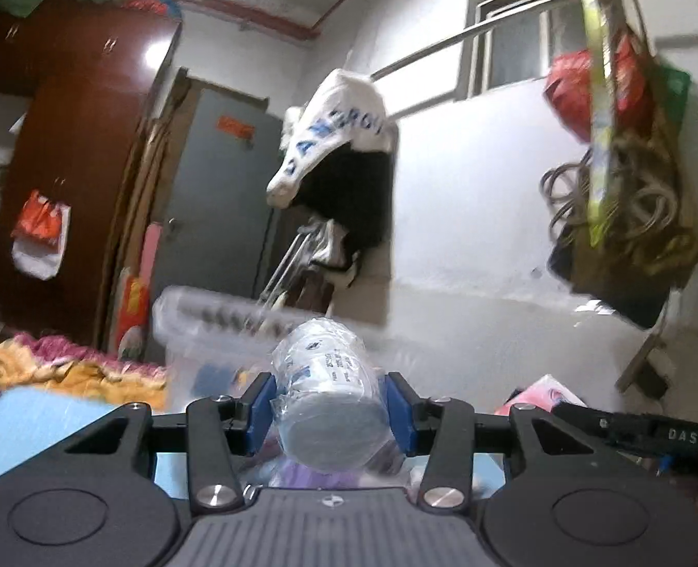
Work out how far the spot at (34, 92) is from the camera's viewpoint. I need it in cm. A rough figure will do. 153 cm
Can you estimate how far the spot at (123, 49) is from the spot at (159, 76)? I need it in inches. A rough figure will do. 14 in
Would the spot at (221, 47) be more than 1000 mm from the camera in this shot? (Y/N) Y
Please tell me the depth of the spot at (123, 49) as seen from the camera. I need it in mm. 1779 mm
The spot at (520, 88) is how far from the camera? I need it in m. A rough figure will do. 1.01 m
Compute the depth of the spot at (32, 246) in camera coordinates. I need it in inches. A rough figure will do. 65 in
